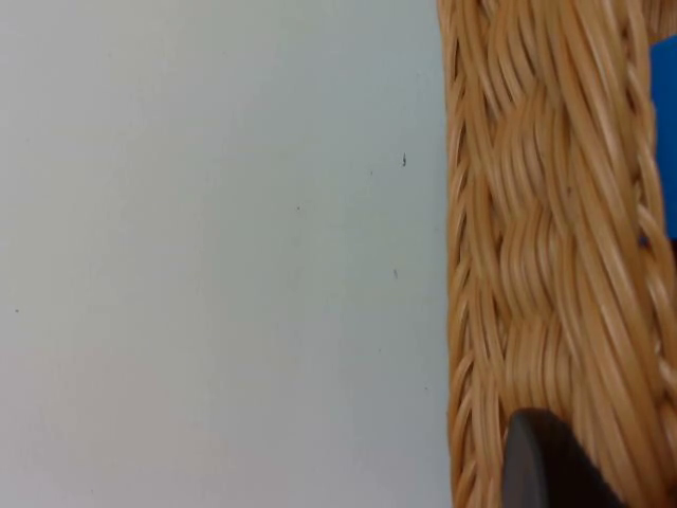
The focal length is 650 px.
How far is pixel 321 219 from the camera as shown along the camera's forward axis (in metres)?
0.30

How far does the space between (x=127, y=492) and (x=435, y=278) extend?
17.4 centimetres

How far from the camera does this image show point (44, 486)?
225 mm

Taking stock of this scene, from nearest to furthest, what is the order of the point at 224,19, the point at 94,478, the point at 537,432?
1. the point at 537,432
2. the point at 94,478
3. the point at 224,19

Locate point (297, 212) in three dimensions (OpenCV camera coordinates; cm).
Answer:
(-2.0, -2.5, 29.6)

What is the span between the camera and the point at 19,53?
24.5 cm

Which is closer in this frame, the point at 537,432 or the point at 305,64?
the point at 537,432

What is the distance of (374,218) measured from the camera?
1.042 ft

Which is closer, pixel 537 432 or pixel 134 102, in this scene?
pixel 537 432

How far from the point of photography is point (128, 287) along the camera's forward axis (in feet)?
0.82

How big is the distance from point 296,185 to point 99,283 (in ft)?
0.32

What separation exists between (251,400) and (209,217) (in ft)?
0.26

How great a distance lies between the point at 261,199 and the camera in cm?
28.7

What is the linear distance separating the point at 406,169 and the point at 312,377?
0.393ft

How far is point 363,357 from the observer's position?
0.30 meters

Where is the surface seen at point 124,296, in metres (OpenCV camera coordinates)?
(-0.083, 0.012, 0.249)

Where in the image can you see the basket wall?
(529,242)

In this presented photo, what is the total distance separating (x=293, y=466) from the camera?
273 millimetres
